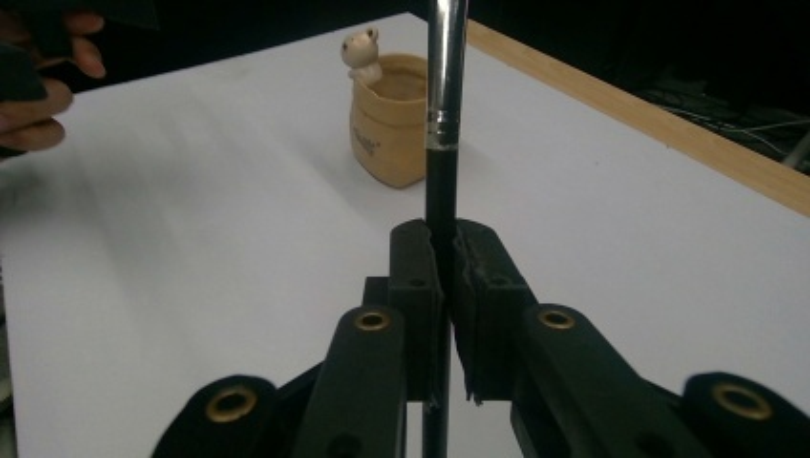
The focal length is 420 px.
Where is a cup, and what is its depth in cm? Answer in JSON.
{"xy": [398, 119], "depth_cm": 28.8}
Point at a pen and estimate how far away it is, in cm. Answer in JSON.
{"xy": [444, 94], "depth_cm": 7.5}
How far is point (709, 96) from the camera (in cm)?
179.8
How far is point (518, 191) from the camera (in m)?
0.34
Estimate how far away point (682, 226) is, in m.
0.32
